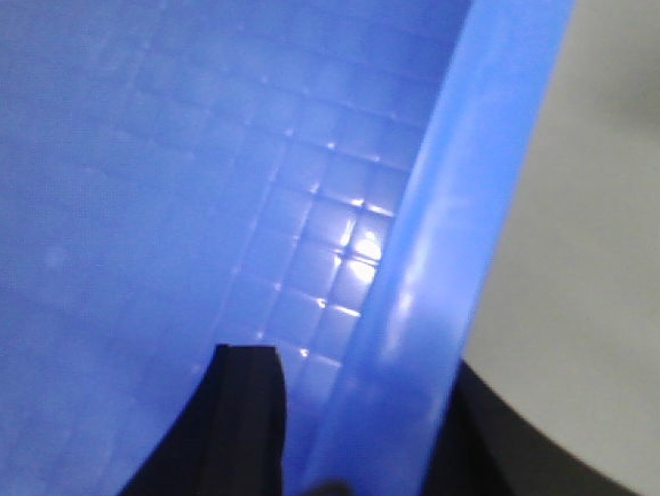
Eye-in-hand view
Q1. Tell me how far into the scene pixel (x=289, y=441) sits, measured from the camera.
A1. Approximately 24.3 cm

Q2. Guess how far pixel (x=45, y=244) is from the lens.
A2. Approximately 26.5 cm

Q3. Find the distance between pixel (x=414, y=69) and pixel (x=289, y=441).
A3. Approximately 17.3 cm

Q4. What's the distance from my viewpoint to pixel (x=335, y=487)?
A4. Approximately 8.8 cm

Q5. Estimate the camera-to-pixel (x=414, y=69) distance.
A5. Approximately 25.7 cm

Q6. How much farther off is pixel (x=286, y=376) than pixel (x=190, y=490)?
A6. Approximately 17.1 cm

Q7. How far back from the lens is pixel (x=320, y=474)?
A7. Approximately 9.0 cm

